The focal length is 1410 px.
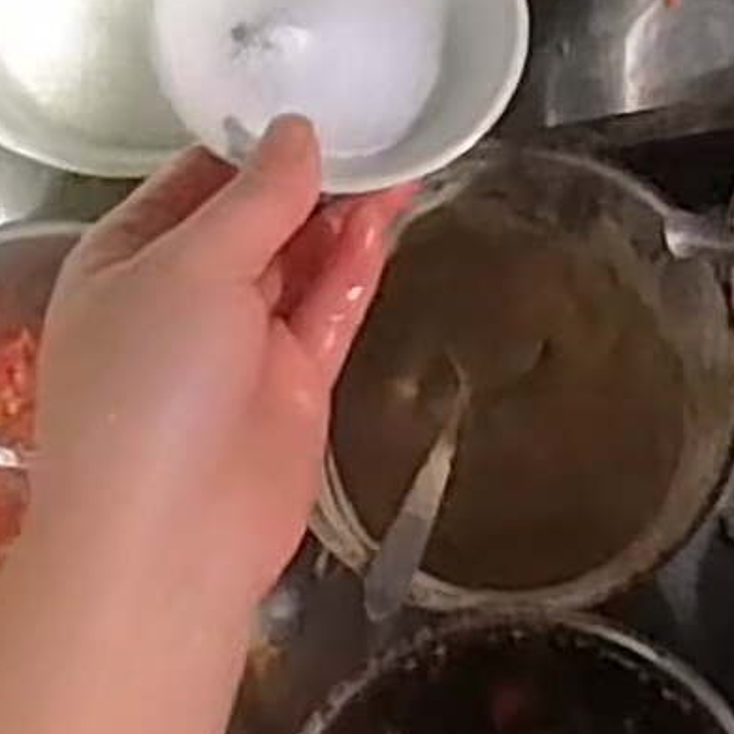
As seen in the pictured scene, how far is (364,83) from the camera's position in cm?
36.8

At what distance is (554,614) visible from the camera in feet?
1.303

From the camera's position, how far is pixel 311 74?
14.43 inches

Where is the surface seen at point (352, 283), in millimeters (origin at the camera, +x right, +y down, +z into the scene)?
(-3, -21, 352)

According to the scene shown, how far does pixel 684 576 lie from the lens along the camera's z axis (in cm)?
49.0

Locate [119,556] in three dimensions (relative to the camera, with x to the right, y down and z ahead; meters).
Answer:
(-0.048, 0.036, 0.284)

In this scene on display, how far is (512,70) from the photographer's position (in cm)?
35.7

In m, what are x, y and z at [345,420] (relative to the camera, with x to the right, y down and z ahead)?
(-0.007, 0.018, 0.497)

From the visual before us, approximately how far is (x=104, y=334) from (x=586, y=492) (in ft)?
0.838

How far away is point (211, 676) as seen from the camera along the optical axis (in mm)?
293

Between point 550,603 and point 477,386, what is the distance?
4.73 inches

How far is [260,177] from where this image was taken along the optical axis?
333 mm

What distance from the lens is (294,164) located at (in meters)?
0.335

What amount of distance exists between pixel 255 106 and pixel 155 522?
123 millimetres

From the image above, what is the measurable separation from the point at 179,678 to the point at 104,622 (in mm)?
19

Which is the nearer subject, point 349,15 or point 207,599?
point 207,599

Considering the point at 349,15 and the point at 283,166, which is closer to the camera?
the point at 283,166

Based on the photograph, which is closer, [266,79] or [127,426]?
[127,426]

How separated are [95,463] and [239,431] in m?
0.032

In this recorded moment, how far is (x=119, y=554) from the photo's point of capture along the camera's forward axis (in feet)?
0.932

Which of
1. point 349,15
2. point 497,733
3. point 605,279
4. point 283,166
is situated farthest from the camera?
point 605,279

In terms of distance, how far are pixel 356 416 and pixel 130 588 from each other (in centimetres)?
22.0

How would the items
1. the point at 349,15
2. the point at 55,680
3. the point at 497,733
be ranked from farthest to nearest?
the point at 497,733, the point at 349,15, the point at 55,680
